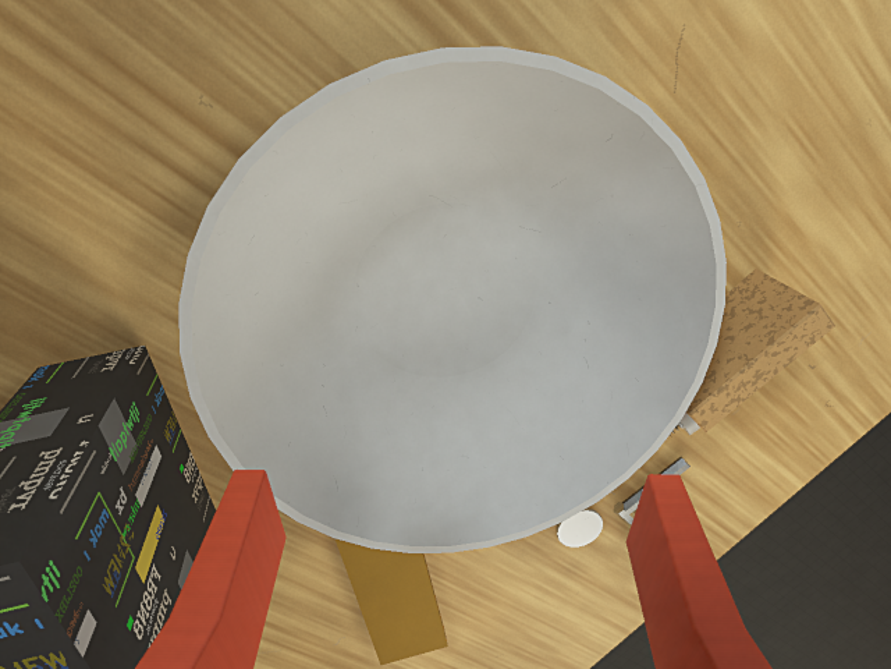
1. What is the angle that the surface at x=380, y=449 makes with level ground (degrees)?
43
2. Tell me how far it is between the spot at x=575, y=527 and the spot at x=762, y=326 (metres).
0.116
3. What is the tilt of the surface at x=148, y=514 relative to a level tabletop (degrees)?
90
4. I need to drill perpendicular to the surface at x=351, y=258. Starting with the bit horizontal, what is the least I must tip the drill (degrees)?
86
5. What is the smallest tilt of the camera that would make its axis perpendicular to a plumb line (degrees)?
62
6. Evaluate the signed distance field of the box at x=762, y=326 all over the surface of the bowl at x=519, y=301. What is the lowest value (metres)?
0.012
